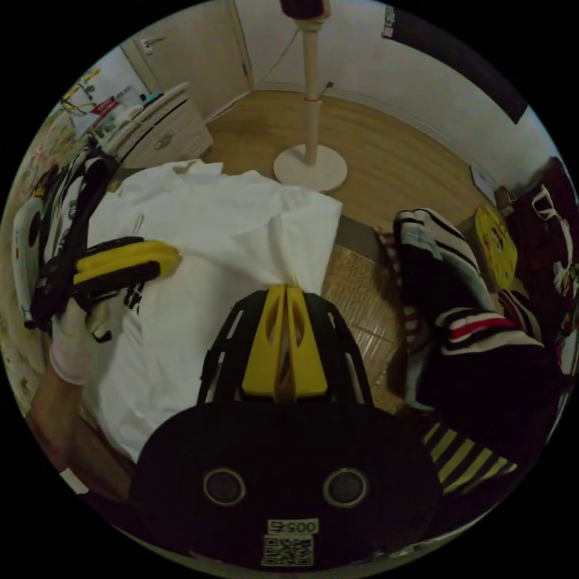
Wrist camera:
**Question:** Give me the range from the camera to the spot at (404, 309). (in centimetres)
**Answer:** 17.1

**Question:** How far away from the viewer does the spot at (404, 229) sit, in centimetres?
**Answer:** 14.8

**Question:** Which of the two, the spot at (332, 365) or the spot at (283, 140), is further from the camera?
**Answer:** spot at (283, 140)

